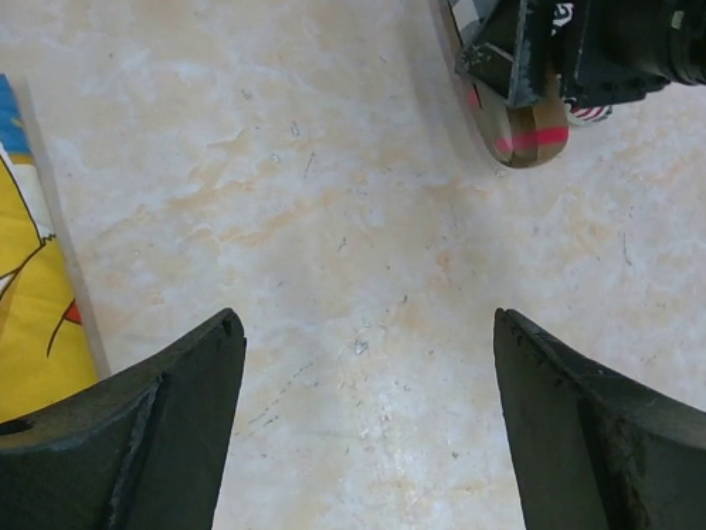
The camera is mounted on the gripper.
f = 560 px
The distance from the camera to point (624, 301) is 41.5 cm.
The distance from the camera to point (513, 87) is 28.1 cm.
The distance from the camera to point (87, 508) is 6.9 cm.
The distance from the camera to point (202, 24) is 35.6 cm.
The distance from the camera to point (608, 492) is 7.8 cm.
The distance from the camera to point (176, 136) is 33.4 cm.
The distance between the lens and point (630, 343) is 40.7 cm.
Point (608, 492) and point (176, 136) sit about 31.3 cm from each other.
